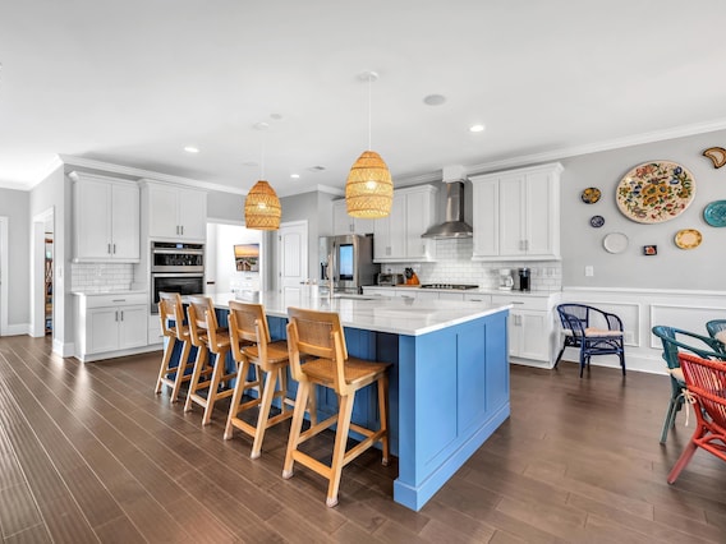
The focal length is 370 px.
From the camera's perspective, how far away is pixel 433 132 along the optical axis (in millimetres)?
4042

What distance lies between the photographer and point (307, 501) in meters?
1.93

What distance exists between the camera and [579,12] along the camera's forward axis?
2.12 m

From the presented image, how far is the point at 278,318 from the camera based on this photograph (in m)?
3.11

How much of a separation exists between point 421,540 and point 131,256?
5.50 meters

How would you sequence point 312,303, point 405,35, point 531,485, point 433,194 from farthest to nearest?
point 433,194, point 312,303, point 405,35, point 531,485

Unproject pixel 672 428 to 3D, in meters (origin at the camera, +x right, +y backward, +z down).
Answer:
(2.33, -2.63, 1.17)

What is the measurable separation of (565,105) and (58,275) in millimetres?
6703

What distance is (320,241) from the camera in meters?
6.63

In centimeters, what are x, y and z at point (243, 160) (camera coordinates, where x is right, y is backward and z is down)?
(-164, -518, -155)

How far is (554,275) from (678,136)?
1.98m

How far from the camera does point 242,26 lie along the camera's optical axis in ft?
7.71

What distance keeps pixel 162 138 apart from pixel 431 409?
4278mm

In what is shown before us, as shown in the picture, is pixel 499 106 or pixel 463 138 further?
pixel 463 138

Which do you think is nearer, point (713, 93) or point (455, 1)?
point (455, 1)

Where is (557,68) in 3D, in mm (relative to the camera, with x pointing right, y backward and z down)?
(1485, -2706, -1548)

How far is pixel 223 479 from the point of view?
7.07 ft

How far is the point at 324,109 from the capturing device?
137 inches

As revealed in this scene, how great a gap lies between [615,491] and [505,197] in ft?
11.9

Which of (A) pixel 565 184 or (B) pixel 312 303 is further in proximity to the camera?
(A) pixel 565 184

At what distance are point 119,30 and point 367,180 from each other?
183cm

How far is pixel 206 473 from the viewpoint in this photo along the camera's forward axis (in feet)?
7.32

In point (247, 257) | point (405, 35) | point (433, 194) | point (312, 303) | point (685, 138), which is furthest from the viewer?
point (247, 257)
